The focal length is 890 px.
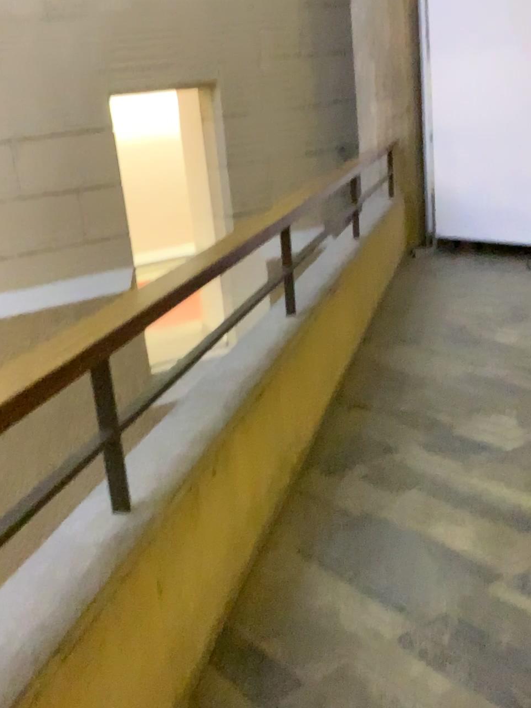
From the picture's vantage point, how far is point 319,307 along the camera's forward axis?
3.96 m

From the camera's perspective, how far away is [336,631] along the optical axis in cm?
233

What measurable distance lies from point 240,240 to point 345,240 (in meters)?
1.82

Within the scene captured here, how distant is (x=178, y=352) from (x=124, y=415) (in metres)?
0.79

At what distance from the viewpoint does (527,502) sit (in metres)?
2.94

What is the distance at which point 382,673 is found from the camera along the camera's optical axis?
2.14 m

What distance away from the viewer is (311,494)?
316 centimetres

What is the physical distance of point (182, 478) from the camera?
7.21ft

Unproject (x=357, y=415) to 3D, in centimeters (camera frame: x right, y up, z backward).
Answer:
(40, -27, -390)

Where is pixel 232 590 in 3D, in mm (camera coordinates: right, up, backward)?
(-95, -677, -2517)

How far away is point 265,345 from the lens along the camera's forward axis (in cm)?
333

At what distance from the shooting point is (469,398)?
13.0 feet

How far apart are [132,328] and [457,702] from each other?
1.14 metres

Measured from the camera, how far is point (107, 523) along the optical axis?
1999 millimetres

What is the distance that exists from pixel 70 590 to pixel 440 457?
1960mm

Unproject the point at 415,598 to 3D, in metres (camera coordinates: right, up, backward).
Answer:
(0.42, -0.68, -2.45)
